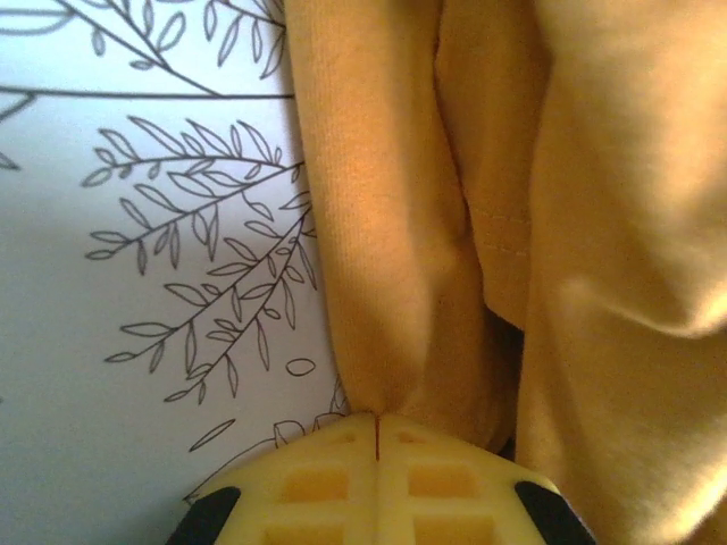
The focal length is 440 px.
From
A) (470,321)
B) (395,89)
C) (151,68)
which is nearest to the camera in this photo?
(151,68)

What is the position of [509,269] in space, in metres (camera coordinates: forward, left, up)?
(0.086, -0.028, 0.001)

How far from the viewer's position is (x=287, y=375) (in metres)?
0.077

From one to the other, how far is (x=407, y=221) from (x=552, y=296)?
0.091ft

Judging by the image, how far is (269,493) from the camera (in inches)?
2.50

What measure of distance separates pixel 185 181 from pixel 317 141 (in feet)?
0.071

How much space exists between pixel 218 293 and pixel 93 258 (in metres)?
0.017

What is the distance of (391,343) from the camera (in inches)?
3.29

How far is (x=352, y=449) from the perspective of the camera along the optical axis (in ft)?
0.246

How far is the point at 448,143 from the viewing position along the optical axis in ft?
0.276

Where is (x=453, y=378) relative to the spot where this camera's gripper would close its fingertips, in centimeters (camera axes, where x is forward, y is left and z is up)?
(0.5, -1.7, 1.1)

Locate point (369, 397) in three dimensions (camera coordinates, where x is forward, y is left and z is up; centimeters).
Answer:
(8.9, 0.0, -2.5)

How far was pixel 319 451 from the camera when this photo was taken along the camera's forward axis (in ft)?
0.246

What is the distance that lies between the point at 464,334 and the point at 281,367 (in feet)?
0.136

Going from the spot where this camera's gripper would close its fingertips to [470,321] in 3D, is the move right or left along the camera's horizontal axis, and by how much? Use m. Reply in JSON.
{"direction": "right", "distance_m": 0.021}

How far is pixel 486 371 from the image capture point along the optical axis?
0.345ft

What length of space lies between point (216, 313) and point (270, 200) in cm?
1.9

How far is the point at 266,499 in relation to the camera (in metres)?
0.062

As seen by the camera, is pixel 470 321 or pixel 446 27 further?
pixel 470 321

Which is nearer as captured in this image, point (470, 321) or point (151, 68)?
point (151, 68)

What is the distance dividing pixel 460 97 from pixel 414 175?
0.052ft

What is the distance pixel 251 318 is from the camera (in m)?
0.068

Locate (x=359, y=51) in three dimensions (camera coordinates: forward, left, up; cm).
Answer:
(6.5, 0.1, 3.3)

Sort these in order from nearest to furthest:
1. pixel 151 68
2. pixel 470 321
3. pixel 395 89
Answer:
1. pixel 151 68
2. pixel 395 89
3. pixel 470 321

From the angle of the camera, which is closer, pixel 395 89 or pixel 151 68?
pixel 151 68

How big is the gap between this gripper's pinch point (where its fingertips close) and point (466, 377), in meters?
0.024
